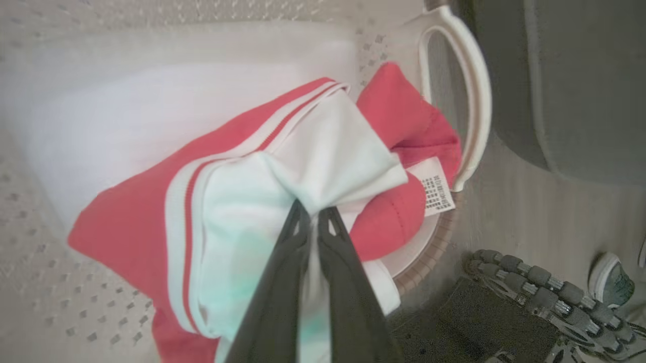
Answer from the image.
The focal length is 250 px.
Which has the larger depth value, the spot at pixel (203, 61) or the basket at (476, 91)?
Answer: The spot at pixel (203, 61).
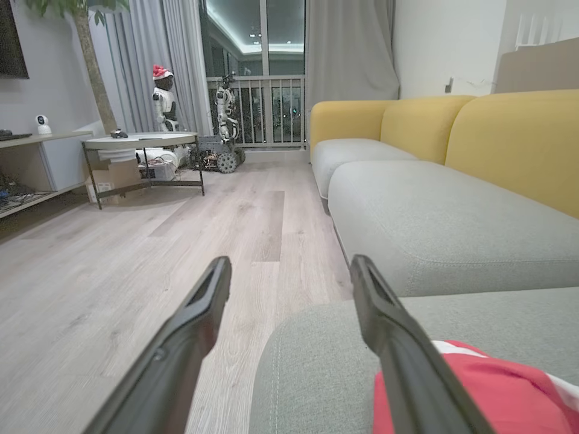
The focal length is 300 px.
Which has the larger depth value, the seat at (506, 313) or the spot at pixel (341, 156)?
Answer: The spot at pixel (341, 156).
